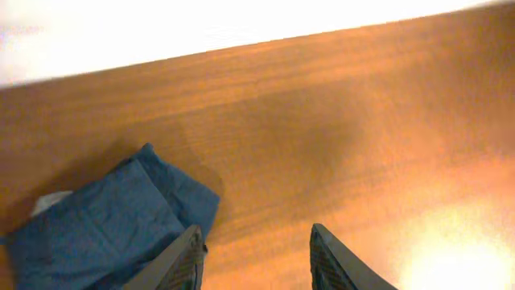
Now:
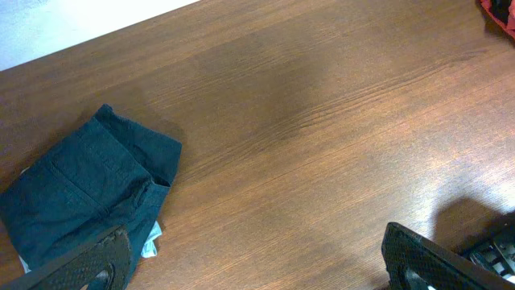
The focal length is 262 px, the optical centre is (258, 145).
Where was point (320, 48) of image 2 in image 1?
[372, 115]
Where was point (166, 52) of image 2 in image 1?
[214, 92]
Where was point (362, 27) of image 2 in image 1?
[415, 101]
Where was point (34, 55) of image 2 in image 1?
[75, 70]
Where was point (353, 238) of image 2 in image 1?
out of view
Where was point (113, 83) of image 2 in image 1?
[154, 115]
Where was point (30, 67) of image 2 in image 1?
[68, 82]
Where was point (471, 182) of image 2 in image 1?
out of view
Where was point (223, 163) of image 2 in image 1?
[260, 226]
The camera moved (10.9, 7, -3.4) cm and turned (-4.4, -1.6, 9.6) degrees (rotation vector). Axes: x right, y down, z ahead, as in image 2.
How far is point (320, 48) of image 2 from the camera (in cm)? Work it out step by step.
In image 1: (372, 115)
Lens distortion: small
Corrected for the turn = (372, 115) rotated by (4.4, 1.6, -9.6) degrees = (374, 74)
Disparity in x = 374 - 320 = 54 px
Pixels from centre = 374 - 258 = 116 px
Depth = (focal length × move right - pixels from centre × move ahead) / disparity = (262 × 10.9 - 116 × (-3.4)) / 54 = (2855.8 - (-394.4)) / 54 = 3250.2 / 54 = 60.2 cm
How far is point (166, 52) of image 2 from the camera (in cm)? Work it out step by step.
In image 1: (214, 92)
Lens distortion: small
Corrected for the turn = (214, 92) rotated by (4.4, 1.6, -9.6) degrees = (211, 79)
Disparity in x = 211 - 166 = 45 px
Pixels from centre = 211 - 258 = -47 px
Depth = (focal length × move right - pixels from centre × move ahead) / disparity = (262 × 10.9 - (-47) × (-3.4)) / 45 = (2855.8 - 159.8) / 45 = 2696 / 45 = 59.9 cm
